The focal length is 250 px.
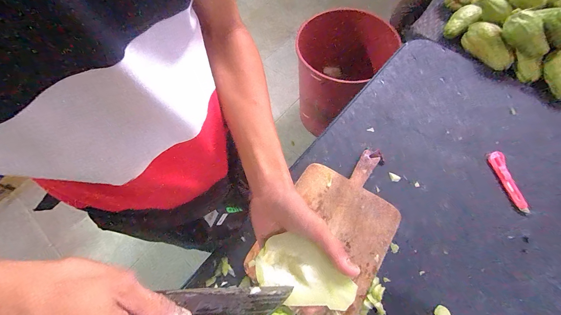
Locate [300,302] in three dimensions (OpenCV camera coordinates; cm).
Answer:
(2.1, 15.1, 26.0)

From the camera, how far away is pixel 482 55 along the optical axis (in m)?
0.74

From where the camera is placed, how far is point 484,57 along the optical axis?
2.431 ft

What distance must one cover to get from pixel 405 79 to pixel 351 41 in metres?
0.77

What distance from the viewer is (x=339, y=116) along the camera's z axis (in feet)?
2.23

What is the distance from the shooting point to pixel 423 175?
24.20 inches

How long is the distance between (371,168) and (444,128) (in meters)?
0.24

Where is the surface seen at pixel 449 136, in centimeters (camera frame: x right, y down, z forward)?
(43.8, -5.4, 65.1)

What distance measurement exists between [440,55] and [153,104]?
84.8cm

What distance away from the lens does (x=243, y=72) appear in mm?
334

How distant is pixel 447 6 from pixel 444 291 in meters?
0.90

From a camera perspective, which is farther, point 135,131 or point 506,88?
point 506,88

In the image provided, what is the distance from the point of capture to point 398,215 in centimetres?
54.5

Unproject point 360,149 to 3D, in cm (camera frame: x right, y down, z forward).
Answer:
(20.3, -2.0, 63.5)

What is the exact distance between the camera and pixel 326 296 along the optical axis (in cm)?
25.6

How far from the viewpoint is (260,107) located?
0.33 metres

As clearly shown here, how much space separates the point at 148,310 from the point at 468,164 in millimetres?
717

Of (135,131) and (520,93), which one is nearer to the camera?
(135,131)

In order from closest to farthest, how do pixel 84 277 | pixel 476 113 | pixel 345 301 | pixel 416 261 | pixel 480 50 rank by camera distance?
pixel 84 277 → pixel 345 301 → pixel 416 261 → pixel 476 113 → pixel 480 50

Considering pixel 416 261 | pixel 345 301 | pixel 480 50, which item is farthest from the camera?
pixel 480 50

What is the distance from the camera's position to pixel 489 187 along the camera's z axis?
0.59 meters

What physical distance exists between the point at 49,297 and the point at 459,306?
0.63m

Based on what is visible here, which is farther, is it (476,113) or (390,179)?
(476,113)
